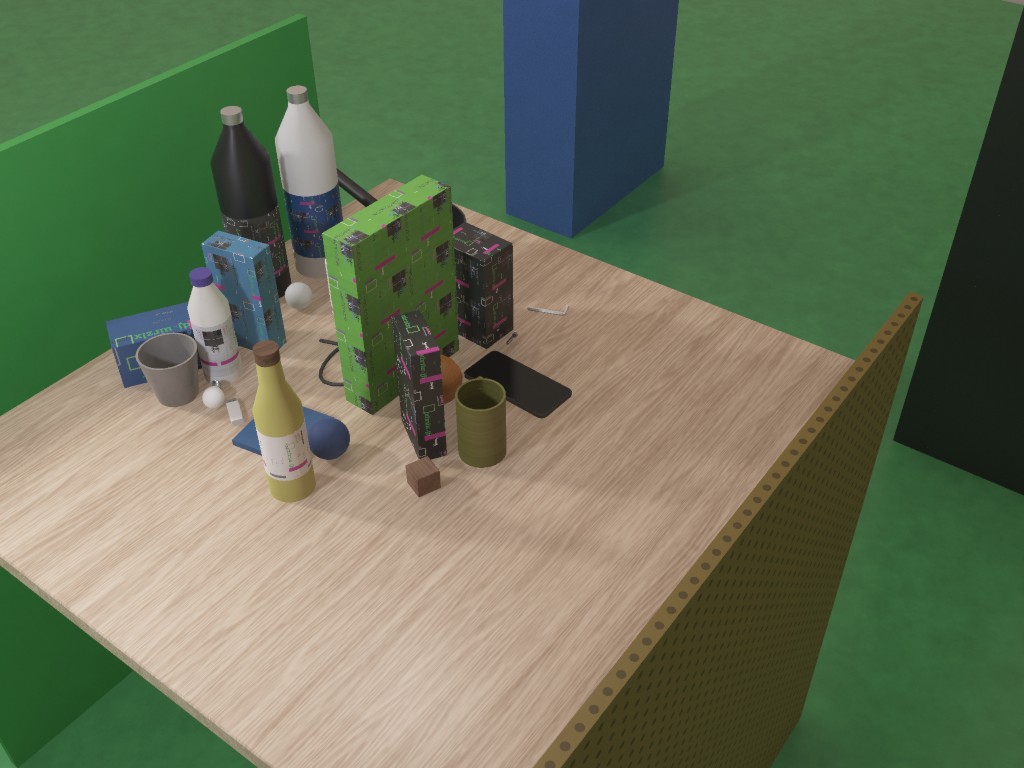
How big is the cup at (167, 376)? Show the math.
Actual size ≈ 10.5 cm
Edges: (165, 333), (169, 406)
Size in pixels = sqrt((169 - 165)^2 + (406 - 333)^2) = 73 px
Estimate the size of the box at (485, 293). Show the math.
Actual size ≈ 17.6 cm
Edges: (482, 230), (488, 347)
Size in pixels = sqrt((488 - 482)^2 + (347 - 230)^2) = 117 px
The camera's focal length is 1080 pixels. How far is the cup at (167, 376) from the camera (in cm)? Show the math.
Distance = focal length * actual size / size in pixels = 1080 * 10.5 / 73 = 155.3 cm
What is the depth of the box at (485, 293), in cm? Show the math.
Distance = focal length * actual size / size in pixels = 1080 * 17.6 / 117 = 162.5 cm
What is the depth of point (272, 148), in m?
2.009
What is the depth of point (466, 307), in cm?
161.2
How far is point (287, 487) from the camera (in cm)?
137.8
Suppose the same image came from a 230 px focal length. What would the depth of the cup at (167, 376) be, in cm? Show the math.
Distance = focal length * actual size / size in pixels = 230 * 10.5 / 73 = 33.1 cm
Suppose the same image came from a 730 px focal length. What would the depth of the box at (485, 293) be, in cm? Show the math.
Distance = focal length * actual size / size in pixels = 730 * 17.6 / 117 = 109.8 cm
